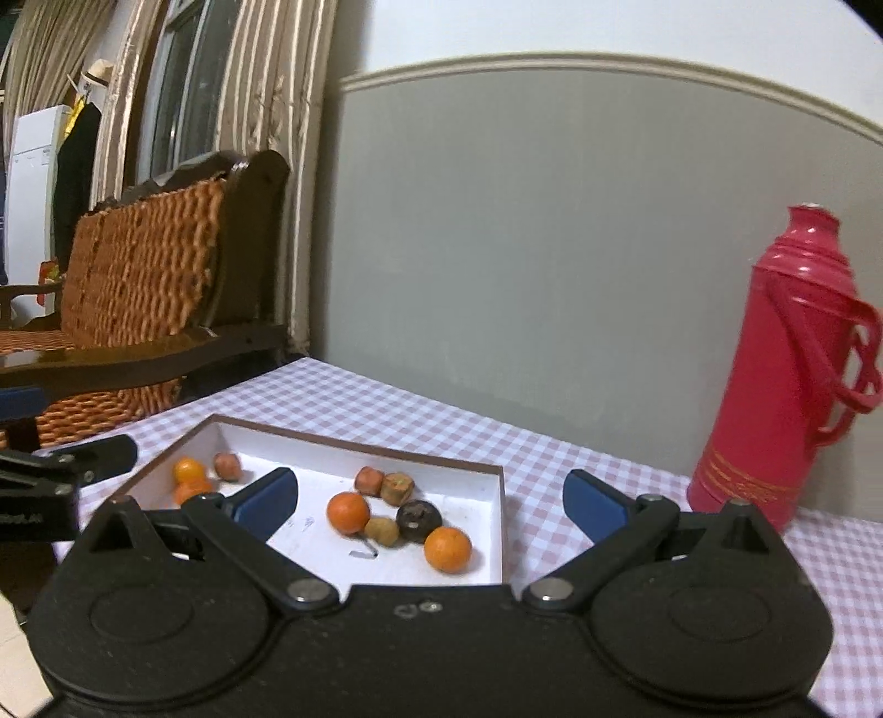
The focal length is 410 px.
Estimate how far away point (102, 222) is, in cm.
108.3
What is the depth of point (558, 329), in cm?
56.3
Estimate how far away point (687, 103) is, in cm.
37.7
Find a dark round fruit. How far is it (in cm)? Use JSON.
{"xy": [418, 519], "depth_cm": 34.1}
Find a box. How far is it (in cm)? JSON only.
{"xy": [467, 492], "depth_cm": 40.6}
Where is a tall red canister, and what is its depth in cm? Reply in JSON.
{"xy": [771, 462], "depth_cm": 31.1}
